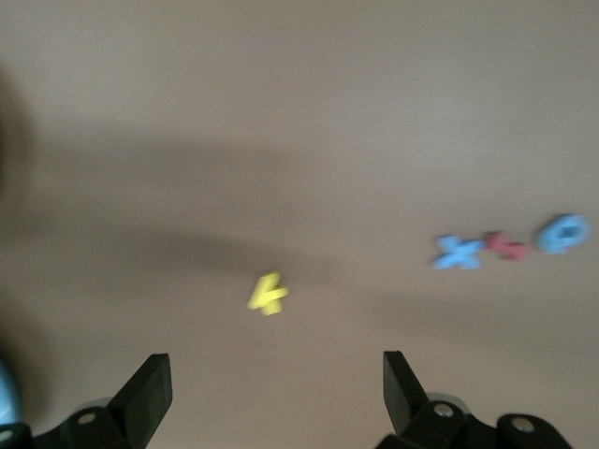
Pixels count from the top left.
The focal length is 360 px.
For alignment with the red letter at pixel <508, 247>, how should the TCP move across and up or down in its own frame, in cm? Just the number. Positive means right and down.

+18.8, -2.5

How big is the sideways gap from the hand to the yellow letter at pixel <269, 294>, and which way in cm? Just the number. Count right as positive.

-1.6

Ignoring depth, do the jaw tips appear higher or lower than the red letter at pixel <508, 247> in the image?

lower

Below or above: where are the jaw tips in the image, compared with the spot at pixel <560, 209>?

below

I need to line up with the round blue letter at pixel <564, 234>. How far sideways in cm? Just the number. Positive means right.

+23.2

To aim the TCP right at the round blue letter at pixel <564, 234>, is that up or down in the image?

up

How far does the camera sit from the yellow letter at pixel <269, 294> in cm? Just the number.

31.5

